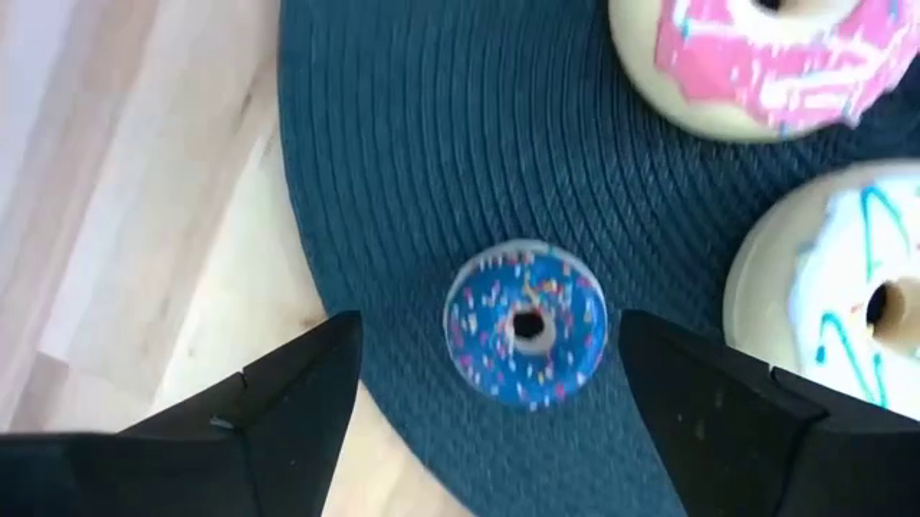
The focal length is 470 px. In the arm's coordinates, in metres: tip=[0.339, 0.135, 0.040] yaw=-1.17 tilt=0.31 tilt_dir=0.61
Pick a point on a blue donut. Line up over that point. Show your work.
Blue donut: pixel (525, 323)
Where the gripper would land: (498, 314)
Offset right in the picture ≈ 0.008 m
Offset up in the picture ≈ -0.004 m
Picture right, in the arm's axes = (cos(yaw), sin(yaw)) = (cos(-1.17), sin(-1.17)) = (0.390, -0.921)
Picture up, in the arm's axes = (-sin(yaw), cos(yaw)) = (0.921, 0.390)
Move = offset right × picture right + offset up × picture up = 0.008 × (0.390, -0.921) + (-0.004) × (0.921, 0.390) = (-0.001, -0.009) m
Target = tip + move = (0.339, 0.135) + (-0.001, -0.009) = (0.338, 0.126) m
Length of the move = √((-0.001)² + (-0.009)²) = 0.009 m
Lined up to begin with (within 0.02 m)? 0.009 < 0.02, so yes
